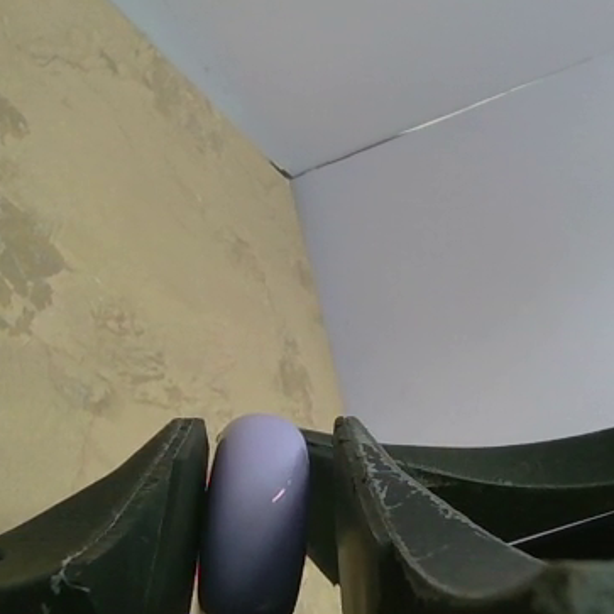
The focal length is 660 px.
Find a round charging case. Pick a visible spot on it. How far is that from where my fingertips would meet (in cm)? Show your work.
Where the fingertips would meet: at (264, 431), depth ≈ 14.8 cm
Round charging case: at (254, 526), depth ≈ 12.1 cm
Forward = object depth - fingertip depth = 12.1 - 14.8 = -2.7 cm
Right of the fingertips ≈ 0.0 cm
Down from the fingertips ≈ 1.3 cm
Straight-line distance = sqrt(forward^2 + right^2 + down^2) = sqrt((-2.7)^2 + 0.0^2 + 1.3^2) = 3.0 cm
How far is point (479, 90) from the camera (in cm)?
83.8
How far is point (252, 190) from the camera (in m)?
0.74
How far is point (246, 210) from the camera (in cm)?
70.3
